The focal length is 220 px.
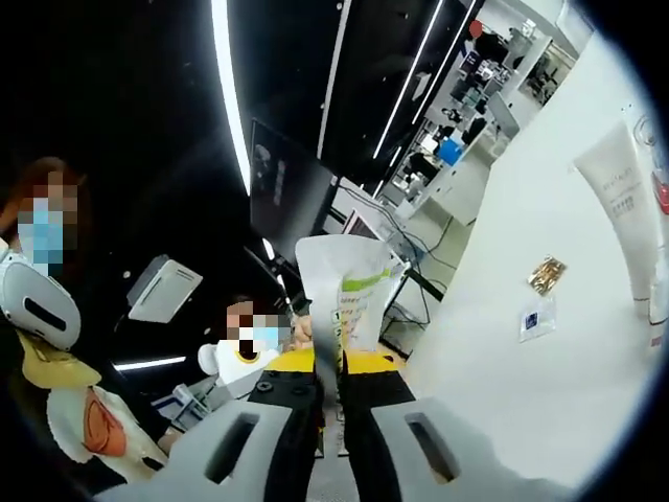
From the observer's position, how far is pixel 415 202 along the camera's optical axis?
359.9cm

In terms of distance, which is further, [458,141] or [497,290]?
[458,141]

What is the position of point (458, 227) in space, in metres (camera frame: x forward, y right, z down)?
(3.034, 1.978, -0.386)

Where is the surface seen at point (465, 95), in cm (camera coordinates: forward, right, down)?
(352.6, 318.3, -371.1)

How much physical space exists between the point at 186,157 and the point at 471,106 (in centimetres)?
575.7

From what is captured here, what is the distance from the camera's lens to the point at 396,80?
3.423 m

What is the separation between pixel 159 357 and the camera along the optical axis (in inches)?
116.22

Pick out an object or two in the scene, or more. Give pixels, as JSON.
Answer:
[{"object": "white tube", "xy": [617, 209]}, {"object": "pouch", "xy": [350, 288]}]

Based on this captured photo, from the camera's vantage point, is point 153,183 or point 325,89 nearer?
point 153,183

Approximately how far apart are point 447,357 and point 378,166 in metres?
5.567

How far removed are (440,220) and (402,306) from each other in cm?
212.5

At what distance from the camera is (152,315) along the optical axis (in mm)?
2148

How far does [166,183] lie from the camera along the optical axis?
1.715m

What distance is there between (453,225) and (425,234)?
1.762 ft

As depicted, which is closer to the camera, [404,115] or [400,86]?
[400,86]

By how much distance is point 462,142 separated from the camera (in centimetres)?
219.6

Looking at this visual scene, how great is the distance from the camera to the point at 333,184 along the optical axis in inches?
22.29

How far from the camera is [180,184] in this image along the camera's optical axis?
188.4 cm
